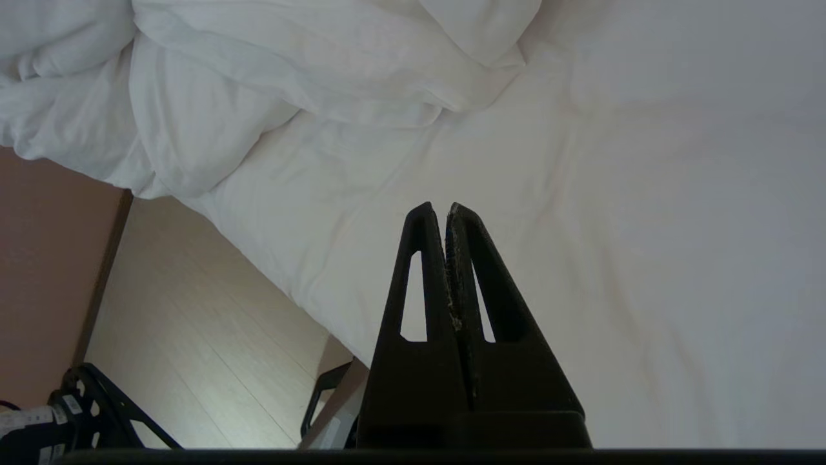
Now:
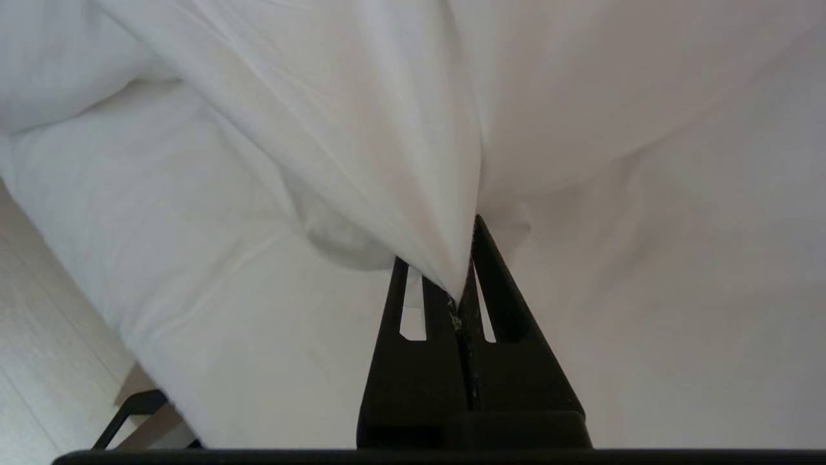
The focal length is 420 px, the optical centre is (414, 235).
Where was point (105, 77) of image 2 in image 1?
[248, 135]
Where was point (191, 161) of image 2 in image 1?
[306, 172]
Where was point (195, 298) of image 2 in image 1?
[327, 257]
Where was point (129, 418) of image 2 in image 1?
[321, 396]
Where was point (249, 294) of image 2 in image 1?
[357, 245]
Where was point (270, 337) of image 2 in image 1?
[375, 269]
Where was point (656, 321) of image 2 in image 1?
[628, 183]
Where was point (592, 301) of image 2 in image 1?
[577, 183]
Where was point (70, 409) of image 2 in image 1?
[285, 402]
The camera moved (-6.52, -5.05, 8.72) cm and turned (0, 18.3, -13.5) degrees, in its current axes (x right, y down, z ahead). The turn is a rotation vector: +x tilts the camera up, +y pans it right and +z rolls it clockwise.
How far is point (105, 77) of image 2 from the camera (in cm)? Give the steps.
In image 1: (248, 135)
Lens distortion: small
Corrected for the turn = (248, 135) rotated by (0, -18.3, 13.5) degrees = (102, 54)
Parallax in y = 54 − 77 = -23 px
Pixels from centre = 54 − 235 = -181 px
Depth = (focal length × move down − pixels from centre × move ahead) / parallax = (420 × (-5.05) − (-181) × 8.72) / (-23) = (-2121 − (-1578.32)) / (-23) = -542.68 / (-23) = 23.6 cm
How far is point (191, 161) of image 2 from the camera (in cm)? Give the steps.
In image 1: (306, 172)
Lens distortion: small
Corrected for the turn = (306, 172) rotated by (0, -18.3, 13.5) degrees = (167, 119)
Parallax in y = 119 − 161 = -42 px
Pixels from centre = 119 − 235 = -116 px
Depth = (focal length × move down − pixels from centre × move ahead) / parallax = (420 × (-5.05) − (-116) × 8.72) / (-42) = (-2121 − (-1011.52)) / (-42) = -1109.48 / (-42) = 26.4 cm
